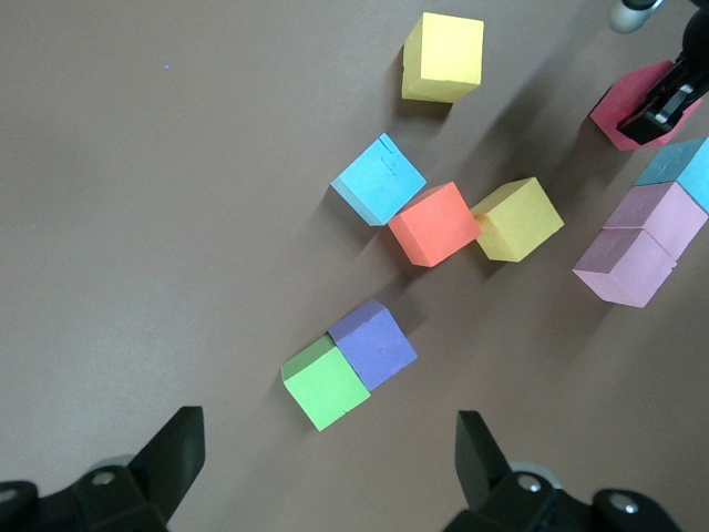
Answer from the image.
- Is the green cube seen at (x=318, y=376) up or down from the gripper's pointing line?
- down
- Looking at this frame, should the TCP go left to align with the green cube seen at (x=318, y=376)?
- yes
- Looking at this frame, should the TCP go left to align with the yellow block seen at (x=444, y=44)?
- no
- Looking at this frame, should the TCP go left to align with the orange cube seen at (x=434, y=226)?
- no
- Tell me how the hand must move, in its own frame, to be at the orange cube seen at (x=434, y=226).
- right: 3.3 in, up: 3.2 in, forward: 9.9 in
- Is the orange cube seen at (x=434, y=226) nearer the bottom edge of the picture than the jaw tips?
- no
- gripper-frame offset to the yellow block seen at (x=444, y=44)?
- right: 3.5 in, up: 9.8 in, forward: 9.9 in
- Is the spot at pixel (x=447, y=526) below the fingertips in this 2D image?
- yes
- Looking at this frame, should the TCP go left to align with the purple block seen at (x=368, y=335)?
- no
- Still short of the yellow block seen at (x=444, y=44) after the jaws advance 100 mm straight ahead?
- yes
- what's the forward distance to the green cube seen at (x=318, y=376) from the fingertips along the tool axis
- 9.1 in
